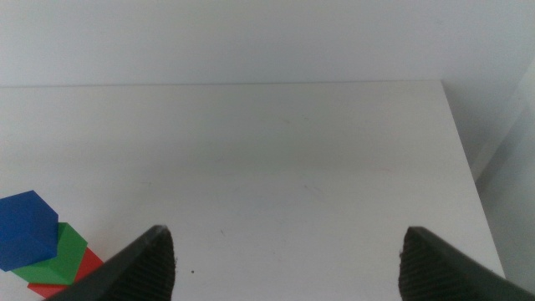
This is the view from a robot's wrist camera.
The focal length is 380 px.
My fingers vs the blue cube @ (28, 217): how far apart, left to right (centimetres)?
23.5cm to the left
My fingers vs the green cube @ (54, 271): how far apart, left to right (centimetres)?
22.1cm to the left
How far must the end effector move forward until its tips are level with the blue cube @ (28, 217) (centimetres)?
21.6cm
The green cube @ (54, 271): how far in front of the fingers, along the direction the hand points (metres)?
0.215m
